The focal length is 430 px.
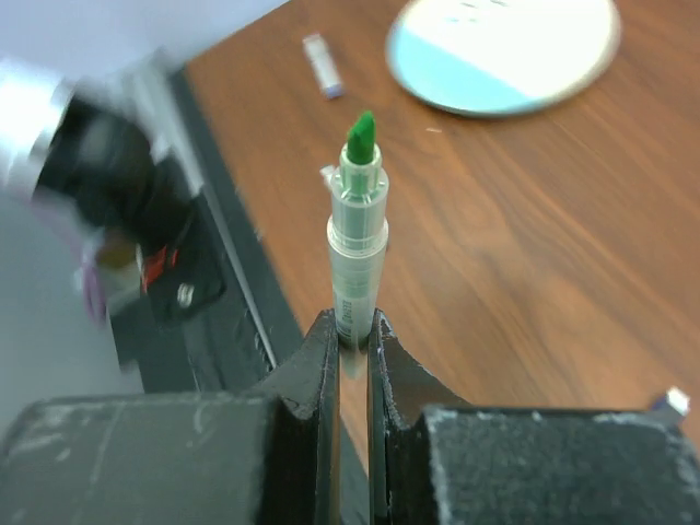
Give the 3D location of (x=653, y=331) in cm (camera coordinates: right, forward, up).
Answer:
(20.1, 29.0, -4.3)

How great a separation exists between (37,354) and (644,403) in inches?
20.51

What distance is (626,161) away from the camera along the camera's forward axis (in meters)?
0.35

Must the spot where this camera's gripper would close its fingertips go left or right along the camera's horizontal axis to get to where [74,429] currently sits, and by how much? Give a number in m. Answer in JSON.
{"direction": "left", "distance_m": 0.020}

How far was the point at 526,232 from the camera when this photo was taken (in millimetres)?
344

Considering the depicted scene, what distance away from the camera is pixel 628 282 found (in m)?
0.31

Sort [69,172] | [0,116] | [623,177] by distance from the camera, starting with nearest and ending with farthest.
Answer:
[0,116] → [69,172] → [623,177]

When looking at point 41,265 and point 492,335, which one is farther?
point 41,265

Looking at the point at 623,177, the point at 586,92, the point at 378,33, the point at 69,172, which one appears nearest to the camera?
the point at 69,172

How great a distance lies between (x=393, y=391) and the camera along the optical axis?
3.11 inches

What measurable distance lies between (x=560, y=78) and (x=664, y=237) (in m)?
0.17

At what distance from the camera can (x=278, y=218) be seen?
0.42 m

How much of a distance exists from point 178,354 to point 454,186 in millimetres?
283

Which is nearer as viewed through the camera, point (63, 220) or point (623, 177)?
point (623, 177)

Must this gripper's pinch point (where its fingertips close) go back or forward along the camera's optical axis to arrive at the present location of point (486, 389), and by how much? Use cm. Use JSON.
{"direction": "forward", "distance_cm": 15.4}

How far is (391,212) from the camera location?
1.262ft

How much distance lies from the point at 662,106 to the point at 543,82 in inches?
3.87

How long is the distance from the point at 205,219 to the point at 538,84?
341 mm

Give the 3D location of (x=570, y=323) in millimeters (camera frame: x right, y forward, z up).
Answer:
(152, 307, -39)

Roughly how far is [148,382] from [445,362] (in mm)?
254

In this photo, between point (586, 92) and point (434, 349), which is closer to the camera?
point (434, 349)

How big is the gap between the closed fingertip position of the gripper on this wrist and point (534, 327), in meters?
0.21

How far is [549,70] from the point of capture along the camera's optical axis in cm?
39.0

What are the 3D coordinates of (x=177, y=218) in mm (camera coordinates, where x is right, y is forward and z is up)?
(-171, 406, 48)

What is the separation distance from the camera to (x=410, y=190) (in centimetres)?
38.9

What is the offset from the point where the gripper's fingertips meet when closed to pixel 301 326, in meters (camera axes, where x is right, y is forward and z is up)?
(-0.047, 0.214, -0.030)

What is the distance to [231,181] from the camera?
17.86 inches
